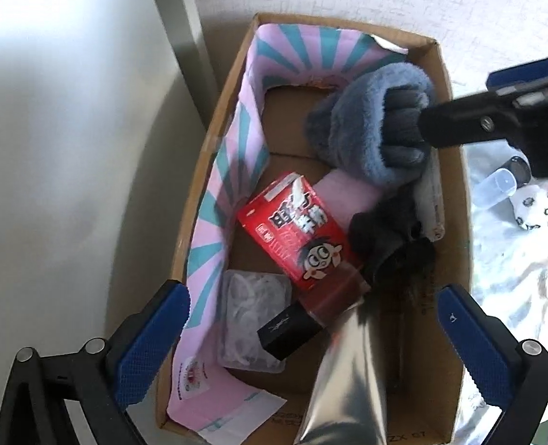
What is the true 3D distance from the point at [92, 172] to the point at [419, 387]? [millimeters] 277 millimeters.
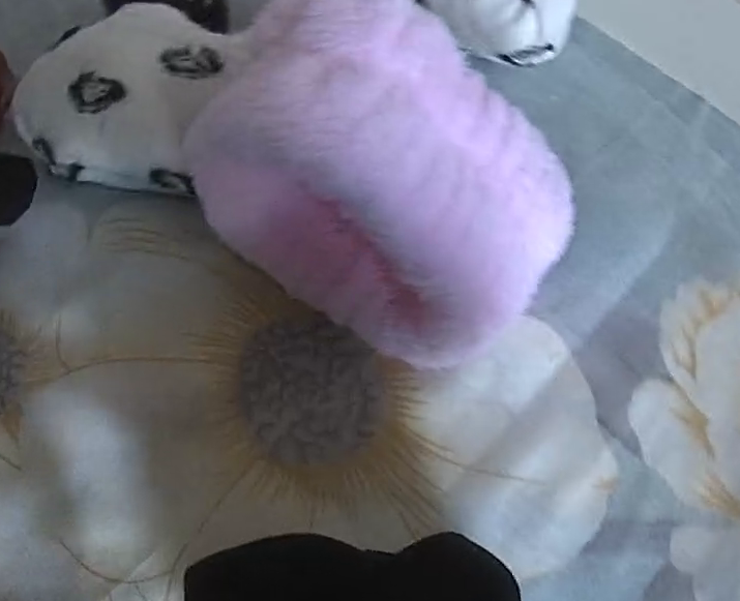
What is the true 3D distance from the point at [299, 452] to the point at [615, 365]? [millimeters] 101 millimeters.
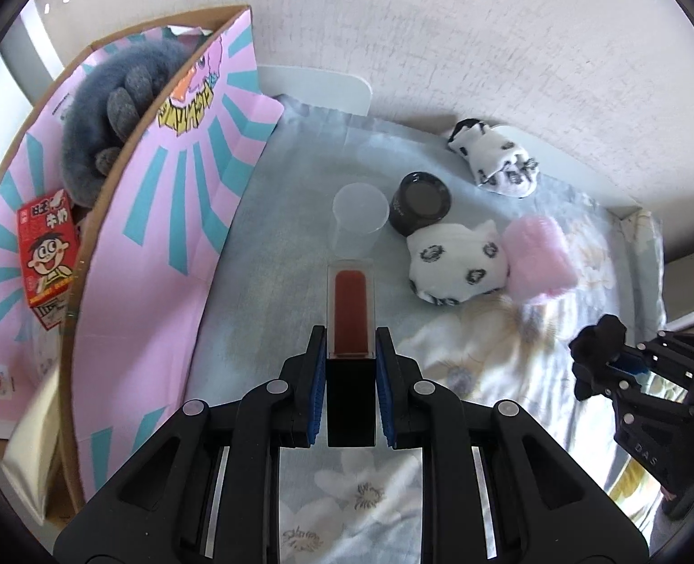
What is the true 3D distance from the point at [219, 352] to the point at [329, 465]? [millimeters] 109 millimeters.
